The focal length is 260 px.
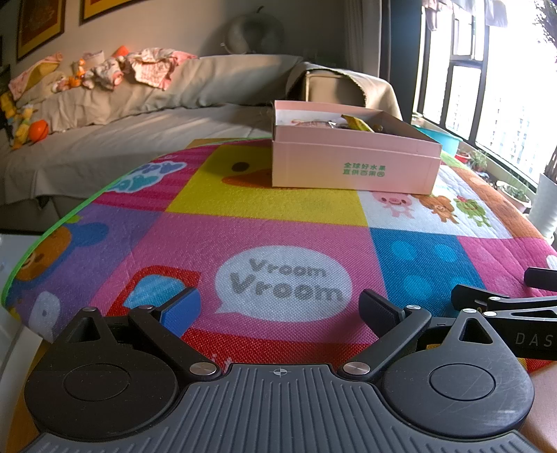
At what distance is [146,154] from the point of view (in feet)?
2.31

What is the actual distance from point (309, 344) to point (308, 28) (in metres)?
1.51

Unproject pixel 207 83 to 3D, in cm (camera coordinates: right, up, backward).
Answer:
(-35.4, 72.0, -111.0)

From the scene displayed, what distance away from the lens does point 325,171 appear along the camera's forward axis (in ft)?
0.87

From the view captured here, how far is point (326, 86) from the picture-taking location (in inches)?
24.51

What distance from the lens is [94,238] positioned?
0.19 m

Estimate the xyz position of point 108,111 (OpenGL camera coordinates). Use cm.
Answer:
(-98.2, 67.5, -115.2)

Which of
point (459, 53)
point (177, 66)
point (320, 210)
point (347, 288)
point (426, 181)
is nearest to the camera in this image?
point (347, 288)

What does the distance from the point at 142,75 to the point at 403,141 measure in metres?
1.36

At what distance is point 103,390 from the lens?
43 millimetres

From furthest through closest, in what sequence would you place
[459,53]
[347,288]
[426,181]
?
1. [459,53]
2. [426,181]
3. [347,288]

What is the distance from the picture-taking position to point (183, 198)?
256mm

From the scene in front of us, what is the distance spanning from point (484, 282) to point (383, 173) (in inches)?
6.19

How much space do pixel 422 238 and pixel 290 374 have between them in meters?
0.20

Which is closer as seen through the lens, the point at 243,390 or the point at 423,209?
the point at 243,390

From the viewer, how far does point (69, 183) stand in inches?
29.82

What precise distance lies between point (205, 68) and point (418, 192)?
1.22 m

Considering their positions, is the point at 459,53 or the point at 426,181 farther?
the point at 459,53

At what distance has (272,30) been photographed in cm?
107.5

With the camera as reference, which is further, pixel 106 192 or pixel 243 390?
pixel 106 192

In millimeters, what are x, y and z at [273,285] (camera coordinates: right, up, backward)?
(-3, -36, -166)

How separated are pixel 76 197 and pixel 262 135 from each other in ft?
2.52

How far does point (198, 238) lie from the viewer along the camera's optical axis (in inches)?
8.00
